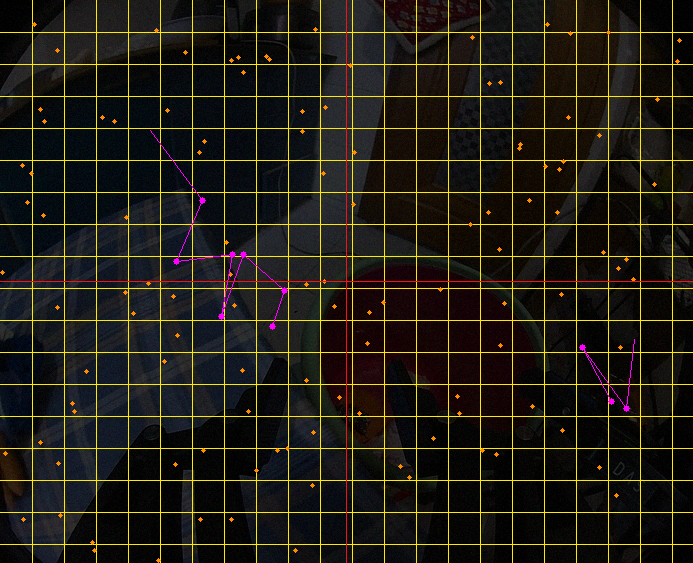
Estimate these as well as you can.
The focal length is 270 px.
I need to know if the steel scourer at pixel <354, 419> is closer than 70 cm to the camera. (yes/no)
yes

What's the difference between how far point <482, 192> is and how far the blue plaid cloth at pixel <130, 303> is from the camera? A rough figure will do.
79 cm

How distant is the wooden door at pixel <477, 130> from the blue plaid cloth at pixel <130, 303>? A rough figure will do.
114 cm

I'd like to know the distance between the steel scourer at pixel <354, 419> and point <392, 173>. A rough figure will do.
101 cm

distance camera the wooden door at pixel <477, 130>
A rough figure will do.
79 cm

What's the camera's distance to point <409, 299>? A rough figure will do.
34 cm

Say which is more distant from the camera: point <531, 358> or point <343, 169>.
point <343, 169>

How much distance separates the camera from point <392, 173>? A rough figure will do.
106 cm

